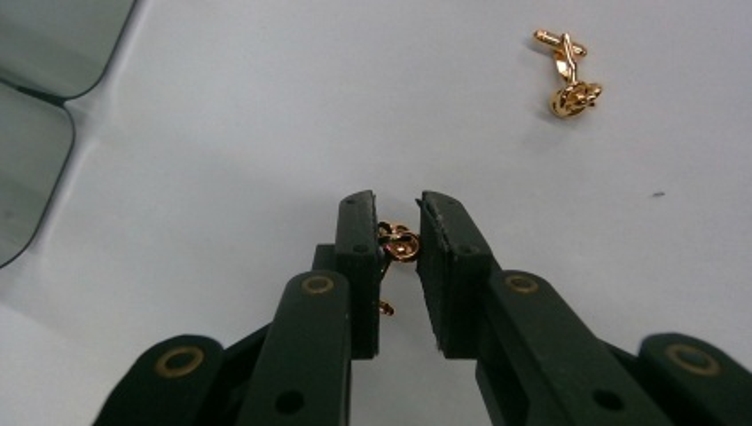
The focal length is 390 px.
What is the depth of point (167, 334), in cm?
13.0
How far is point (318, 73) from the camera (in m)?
0.13
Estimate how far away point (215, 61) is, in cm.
12.7
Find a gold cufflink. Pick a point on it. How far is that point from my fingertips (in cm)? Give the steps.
Where the fingertips would meet: at (405, 242), depth ≈ 11.2 cm
Gold cufflink: at (579, 94), depth ≈ 11.4 cm
Ahead = object depth - fingertip depth = 11.4 - 11.2 = 0.2 cm
Right of the fingertips ≈ 5.2 cm
Down from the fingertips ≈ -4.4 cm
Straight-line distance = √(ahead² + right² + down²) = √(0.2² + 5.2² + (-4.4)²) = 6.8 cm
